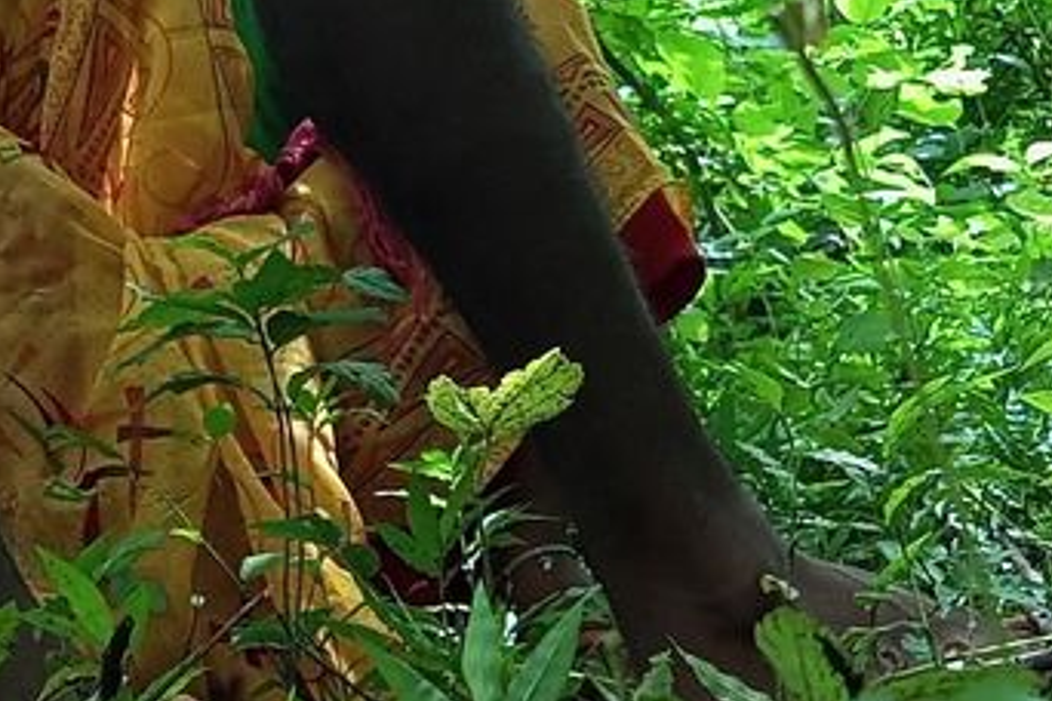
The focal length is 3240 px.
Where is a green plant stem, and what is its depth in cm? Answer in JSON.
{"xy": [868, 219], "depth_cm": 162.6}
